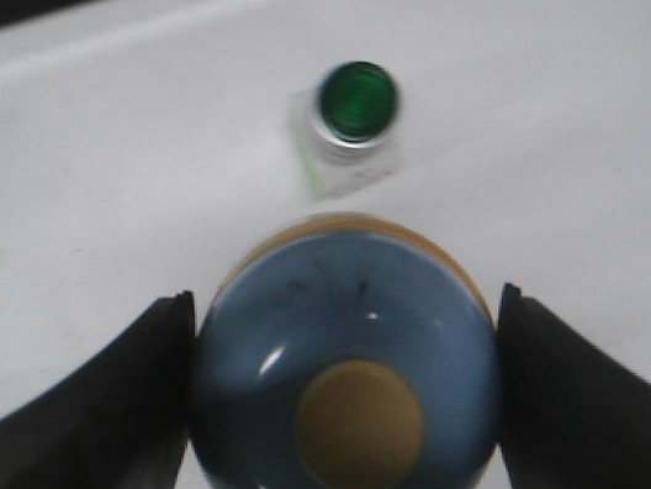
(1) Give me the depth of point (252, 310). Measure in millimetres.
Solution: Looks like 100 mm.
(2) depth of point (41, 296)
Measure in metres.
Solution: It's 0.236 m away.
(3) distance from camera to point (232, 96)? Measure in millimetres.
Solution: 253 mm, roughly.
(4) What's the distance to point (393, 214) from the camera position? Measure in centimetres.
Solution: I'd say 25.6 cm.
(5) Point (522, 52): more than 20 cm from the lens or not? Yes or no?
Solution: yes
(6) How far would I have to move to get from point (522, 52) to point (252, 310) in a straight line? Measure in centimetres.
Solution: Just about 22.3 cm.
